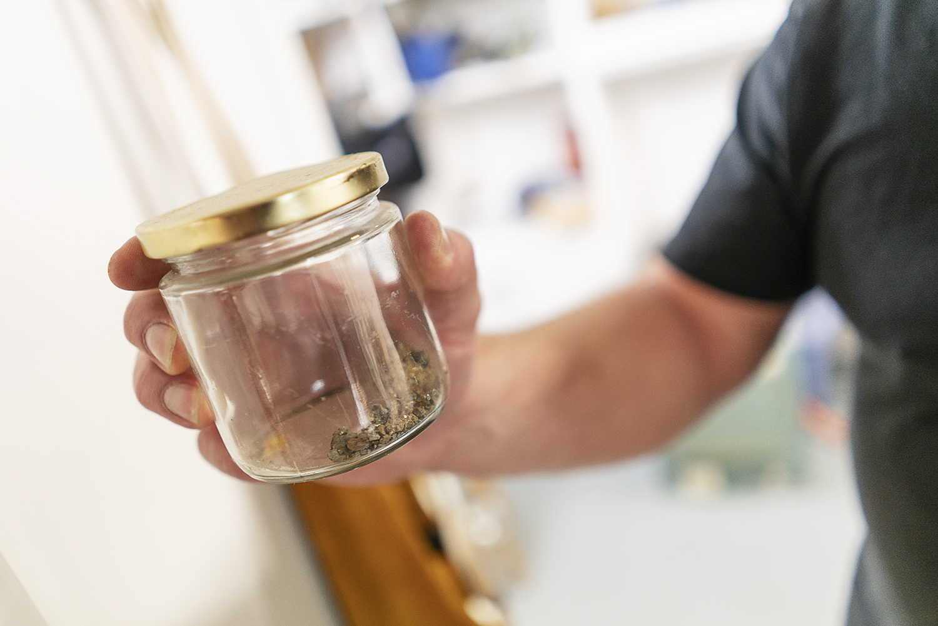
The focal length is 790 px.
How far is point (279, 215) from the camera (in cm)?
21.9
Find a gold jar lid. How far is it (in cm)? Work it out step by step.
Position in the image: (262, 204)
Opposite edges: (141, 244), (383, 167)
Size in pixels = sqrt((383 - 141)^2 + (244 - 167)^2) = 254 px
Actual size ≈ 7.2 cm
Depth = focal length * actual size / size in pixels = 790 * 7.2 / 254 = 22.4 cm
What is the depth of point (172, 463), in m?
0.305
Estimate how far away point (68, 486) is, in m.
0.253
